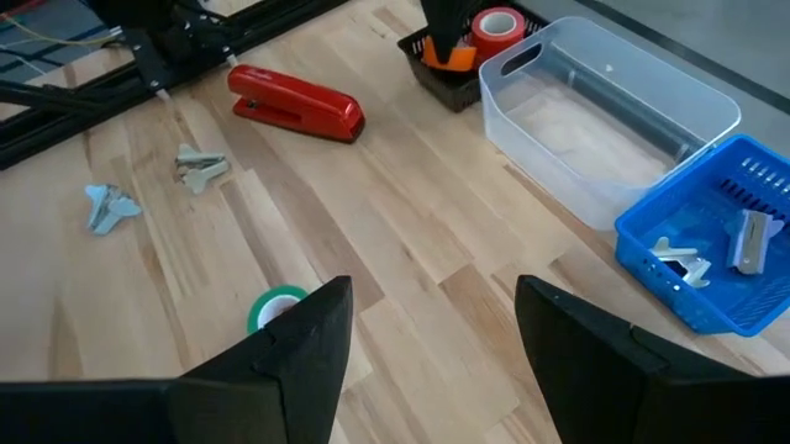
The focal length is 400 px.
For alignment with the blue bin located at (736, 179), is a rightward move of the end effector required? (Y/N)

Y

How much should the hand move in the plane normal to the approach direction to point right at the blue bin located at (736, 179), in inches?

11.5 inches to the right, 1.3 inches down

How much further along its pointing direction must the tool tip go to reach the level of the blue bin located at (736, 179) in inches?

about 10.0 inches

